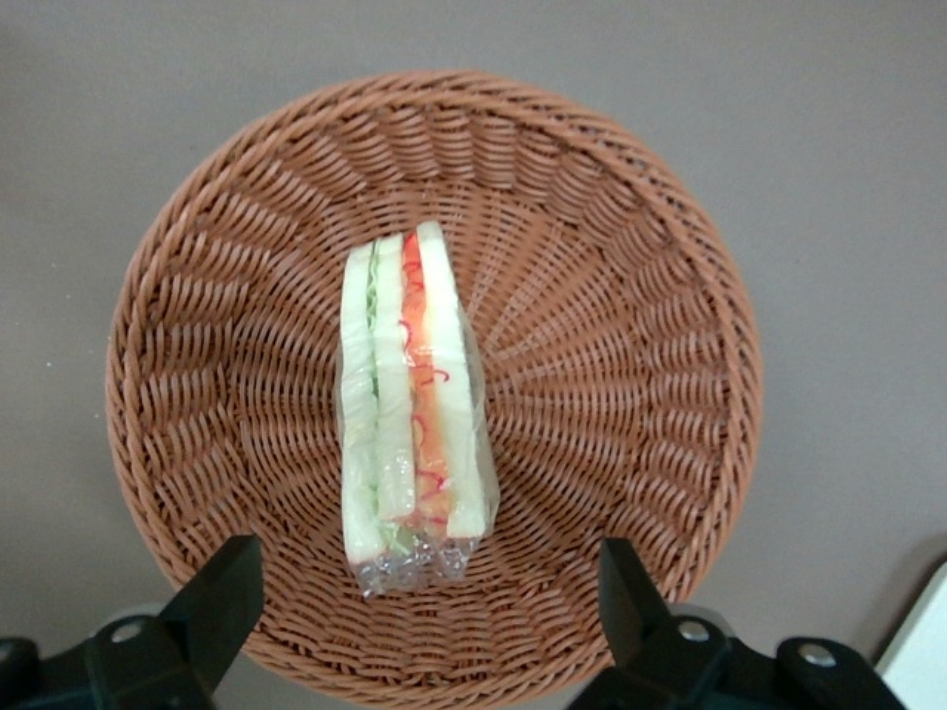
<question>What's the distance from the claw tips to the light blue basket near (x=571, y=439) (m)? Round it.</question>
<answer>This photo doesn't show any light blue basket.</answer>
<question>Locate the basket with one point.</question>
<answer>(x=622, y=339)</answer>
